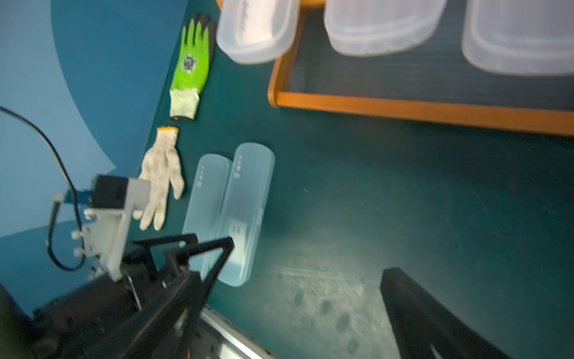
To be level with the labelled blue case at (254, 160), the gripper must still advance 25.4 cm.
The left/right gap between the gripper fingers and the labelled blue case at (254, 160) measures 6.0 cm left.
